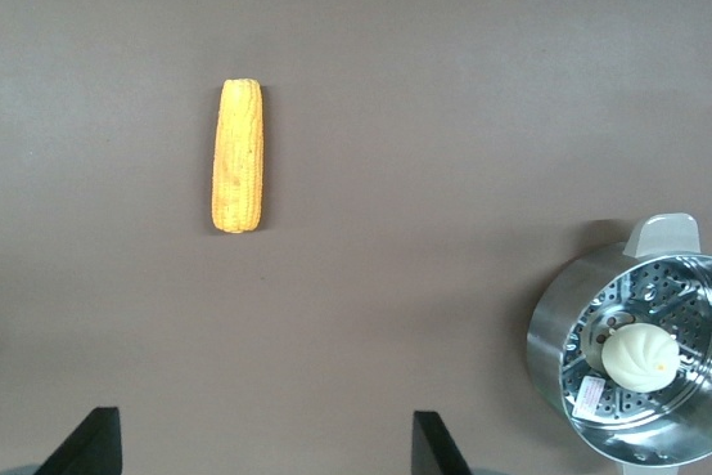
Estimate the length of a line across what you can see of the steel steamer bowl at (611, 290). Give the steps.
Physical size ≈ 23.9 cm
Edge pixels: (619, 243), (619, 464)
Size in the image = 464 − 243 = 221 px
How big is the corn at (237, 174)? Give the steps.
Physical size ≈ 15.3 cm
Edge pixels: (235, 232), (241, 79)
Size in the image = √((241 − 235)² + (232 − 79)²) = 153 px
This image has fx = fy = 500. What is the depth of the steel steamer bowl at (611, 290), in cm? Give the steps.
Depth = focal length × physical size / size in the image = 500 × 23.9 / 221 = 54.1 cm
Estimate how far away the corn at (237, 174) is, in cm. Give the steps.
Depth = focal length × physical size / size in the image = 500 × 15.3 / 153 = 50.0 cm
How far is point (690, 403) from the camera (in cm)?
56.3
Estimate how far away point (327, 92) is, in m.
0.531
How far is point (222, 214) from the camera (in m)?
0.509
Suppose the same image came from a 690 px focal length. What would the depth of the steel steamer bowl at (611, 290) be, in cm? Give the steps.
Depth = focal length × physical size / size in the image = 690 × 23.9 / 221 = 74.6 cm
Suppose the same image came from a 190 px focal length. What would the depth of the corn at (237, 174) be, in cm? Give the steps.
Depth = focal length × physical size / size in the image = 190 × 15.3 / 153 = 19.0 cm
